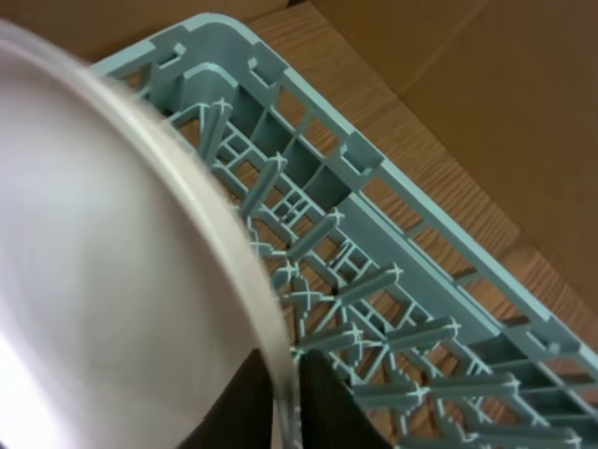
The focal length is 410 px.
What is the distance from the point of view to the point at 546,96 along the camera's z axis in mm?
380

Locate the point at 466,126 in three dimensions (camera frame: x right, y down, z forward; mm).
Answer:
(184, -108, 449)

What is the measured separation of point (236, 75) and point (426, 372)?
28.4 cm

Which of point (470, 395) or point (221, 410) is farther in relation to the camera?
point (470, 395)

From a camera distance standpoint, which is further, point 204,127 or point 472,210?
point 472,210

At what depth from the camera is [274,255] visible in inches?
12.68

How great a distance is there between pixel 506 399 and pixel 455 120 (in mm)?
285

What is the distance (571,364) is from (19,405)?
358mm

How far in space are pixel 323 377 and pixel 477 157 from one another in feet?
1.442

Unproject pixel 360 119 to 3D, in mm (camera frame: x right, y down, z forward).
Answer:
(68, -116, 448)

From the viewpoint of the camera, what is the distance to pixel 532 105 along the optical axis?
1.283 ft

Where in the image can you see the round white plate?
(52, 250)

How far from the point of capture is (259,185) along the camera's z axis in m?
0.303

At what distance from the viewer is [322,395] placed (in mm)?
70

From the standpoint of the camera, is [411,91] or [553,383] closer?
[553,383]

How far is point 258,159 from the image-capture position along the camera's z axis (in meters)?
0.355

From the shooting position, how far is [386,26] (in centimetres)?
45.0

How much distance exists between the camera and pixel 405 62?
0.458 metres
